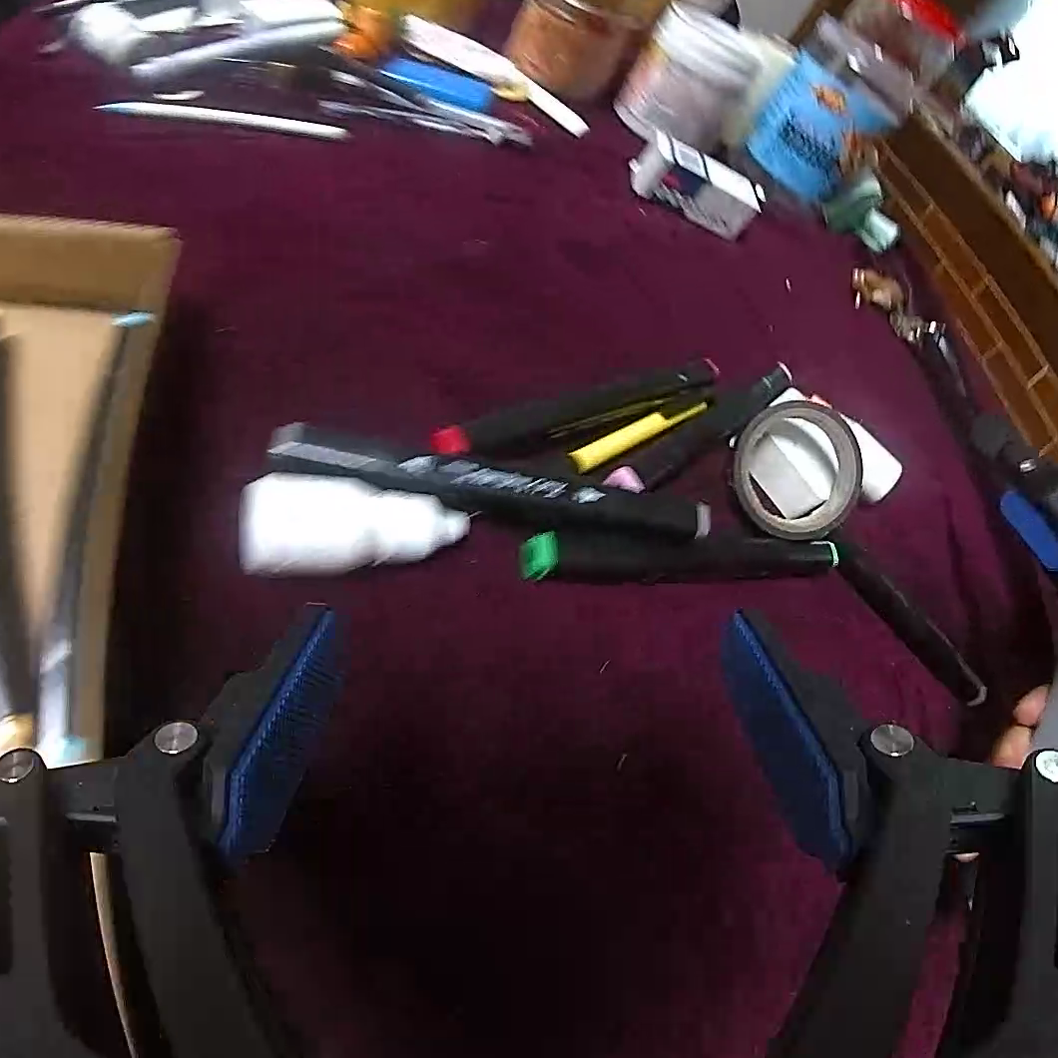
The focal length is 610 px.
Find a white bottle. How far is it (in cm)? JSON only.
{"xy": [301, 524], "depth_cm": 15.7}
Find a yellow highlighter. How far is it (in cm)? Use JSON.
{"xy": [679, 411], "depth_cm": 25.8}
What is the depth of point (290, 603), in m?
0.164
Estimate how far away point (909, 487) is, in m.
0.320
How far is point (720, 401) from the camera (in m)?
0.274
